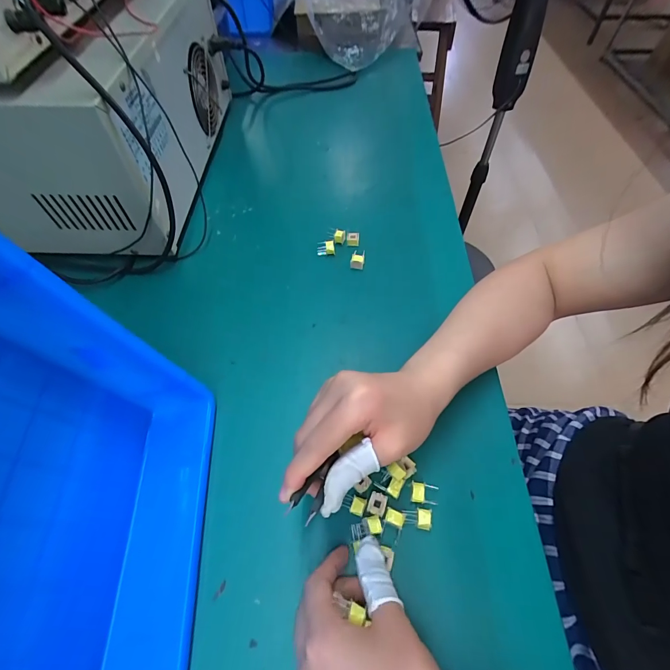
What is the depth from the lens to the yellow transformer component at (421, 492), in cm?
29.8
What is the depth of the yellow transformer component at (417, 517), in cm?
28.7
